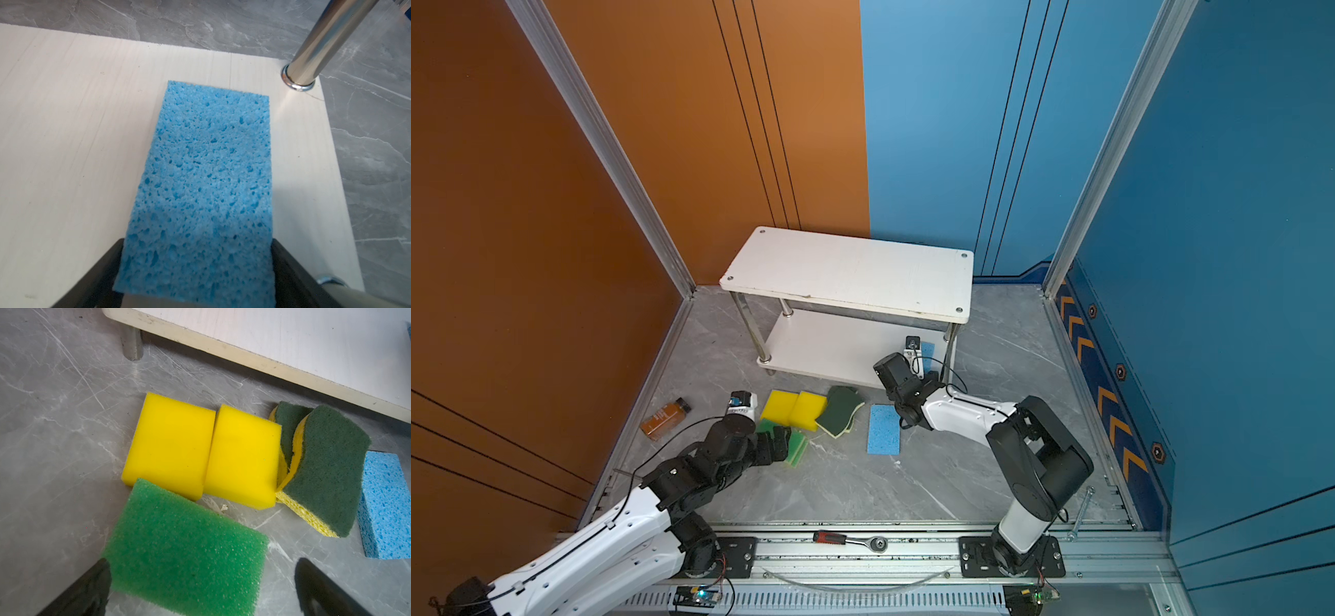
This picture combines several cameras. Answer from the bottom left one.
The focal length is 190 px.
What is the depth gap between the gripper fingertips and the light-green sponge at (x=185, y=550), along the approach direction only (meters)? 0.036 m
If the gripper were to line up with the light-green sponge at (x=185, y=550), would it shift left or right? left
